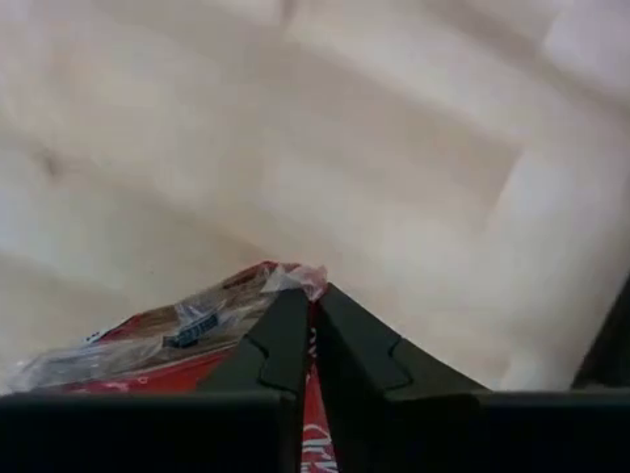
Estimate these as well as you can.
Operator: Is distance camera to pixel [441, 19] smaller than 9cm?
Robot: no
Operator: Tell me how far it is between pixel [400, 206] and pixel [568, 285]. Report lengths in cm.
Robot: around 9.9cm
Operator: Camera-to-pixel [66, 181] range, in cm?
Robot: around 17.5cm
Operator: I want the one farther from the camera, pixel [355, 70] or pixel [576, 234].
Robot: pixel [576, 234]
Operator: camera to pixel [568, 285] distance pls
Report lengths in cm.
Robot: around 22.7cm
Operator: How distant is pixel [576, 234] from pixel [66, 181], in cm?
Robot: around 24.3cm
